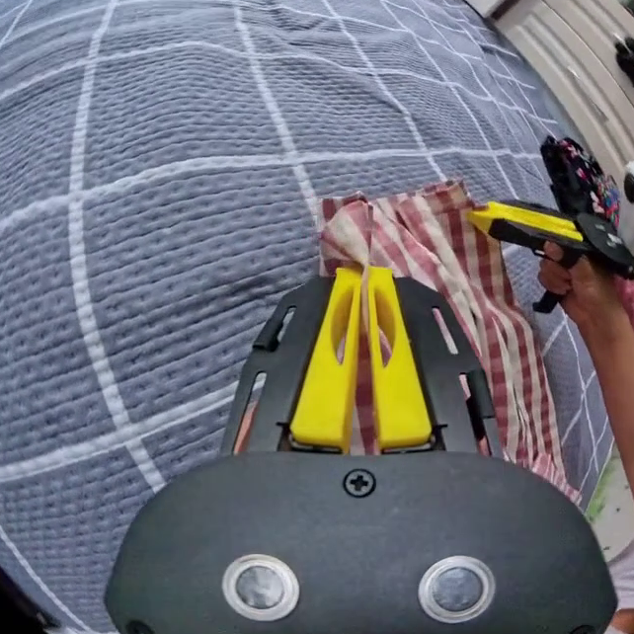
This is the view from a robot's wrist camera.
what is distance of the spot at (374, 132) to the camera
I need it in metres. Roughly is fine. 0.25 m
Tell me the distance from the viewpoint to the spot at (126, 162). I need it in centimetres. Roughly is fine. 16 cm
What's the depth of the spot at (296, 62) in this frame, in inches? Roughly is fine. 9 in
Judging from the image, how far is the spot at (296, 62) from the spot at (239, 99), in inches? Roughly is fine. 4 in
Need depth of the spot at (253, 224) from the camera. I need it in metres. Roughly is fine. 0.19 m
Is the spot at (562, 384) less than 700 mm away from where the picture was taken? Yes
